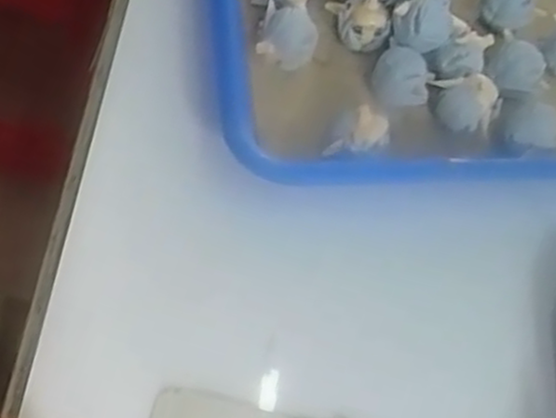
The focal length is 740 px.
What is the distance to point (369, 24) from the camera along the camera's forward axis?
1.182 feet

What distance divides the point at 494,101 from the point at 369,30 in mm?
68

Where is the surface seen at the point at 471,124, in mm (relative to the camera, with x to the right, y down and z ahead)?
(91, -39, 355)

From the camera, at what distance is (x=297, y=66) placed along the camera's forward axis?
35.6cm

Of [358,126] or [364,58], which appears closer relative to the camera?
[358,126]

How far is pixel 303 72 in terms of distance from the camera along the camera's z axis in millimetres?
359

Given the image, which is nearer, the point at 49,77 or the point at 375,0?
the point at 375,0

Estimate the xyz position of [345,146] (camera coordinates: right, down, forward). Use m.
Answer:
(0.029, -0.027, 0.325)

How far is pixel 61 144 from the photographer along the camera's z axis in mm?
1021

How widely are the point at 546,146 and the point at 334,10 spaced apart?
0.392ft

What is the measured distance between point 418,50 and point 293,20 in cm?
6.1

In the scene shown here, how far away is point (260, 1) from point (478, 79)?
113 millimetres

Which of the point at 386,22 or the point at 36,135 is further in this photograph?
the point at 36,135

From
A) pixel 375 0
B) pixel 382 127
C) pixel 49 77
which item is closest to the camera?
pixel 382 127

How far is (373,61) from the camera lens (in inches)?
14.23

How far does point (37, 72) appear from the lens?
37.29 inches

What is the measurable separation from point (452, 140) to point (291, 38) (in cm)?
9.0

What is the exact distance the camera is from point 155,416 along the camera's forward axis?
275 mm

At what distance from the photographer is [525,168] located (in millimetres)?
339

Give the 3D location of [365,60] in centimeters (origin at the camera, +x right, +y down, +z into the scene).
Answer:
(4.2, -7.1, 36.3)

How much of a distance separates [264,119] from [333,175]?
0.163 feet

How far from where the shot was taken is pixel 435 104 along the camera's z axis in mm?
356

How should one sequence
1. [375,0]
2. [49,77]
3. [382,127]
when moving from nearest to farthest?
[382,127] < [375,0] < [49,77]
